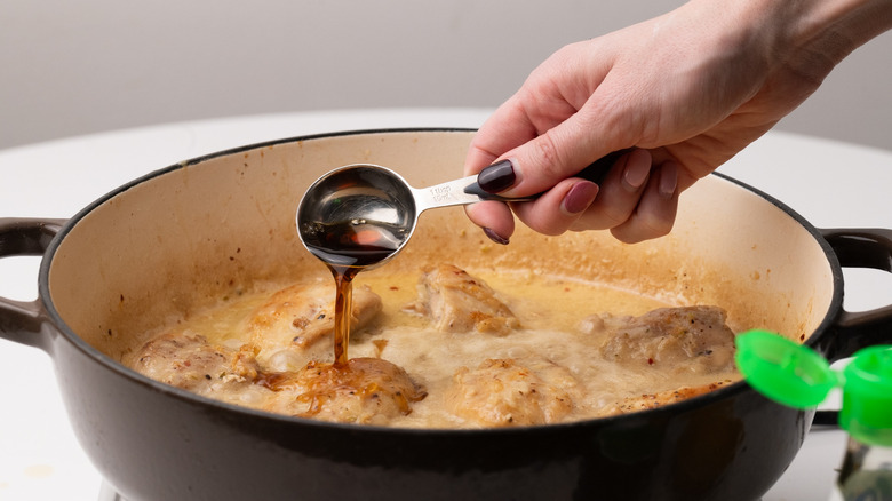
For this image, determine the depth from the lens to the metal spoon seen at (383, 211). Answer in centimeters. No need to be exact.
about 60 centimeters
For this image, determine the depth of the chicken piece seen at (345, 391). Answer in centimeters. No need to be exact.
about 52 centimeters
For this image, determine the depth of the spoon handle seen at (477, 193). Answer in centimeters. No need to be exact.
about 57 centimeters
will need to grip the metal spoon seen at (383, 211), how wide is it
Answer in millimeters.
about 39 millimeters
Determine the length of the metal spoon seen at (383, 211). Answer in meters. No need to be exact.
about 0.13 meters
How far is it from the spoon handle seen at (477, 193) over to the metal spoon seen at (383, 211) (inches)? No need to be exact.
about 2 inches
